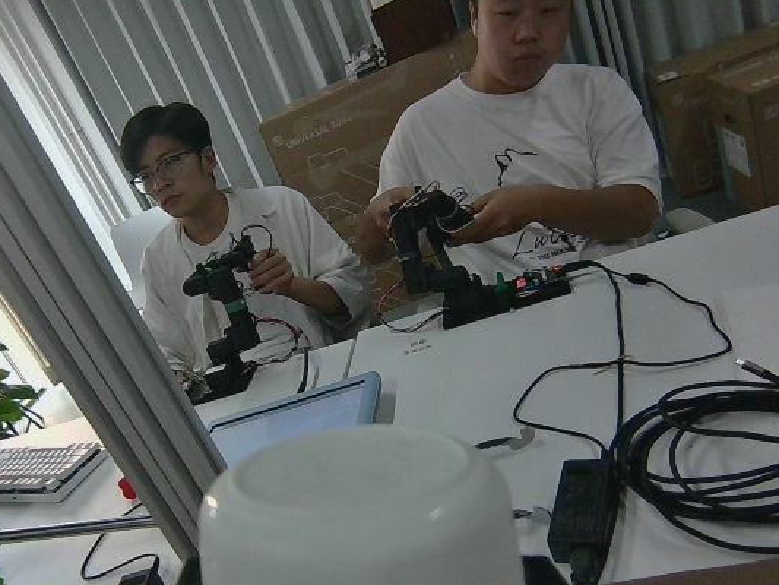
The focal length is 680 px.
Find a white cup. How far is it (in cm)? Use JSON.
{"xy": [361, 563], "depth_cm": 10.4}
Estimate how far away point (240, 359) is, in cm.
124.8
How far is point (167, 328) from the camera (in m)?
1.654
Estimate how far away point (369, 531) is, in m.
0.107
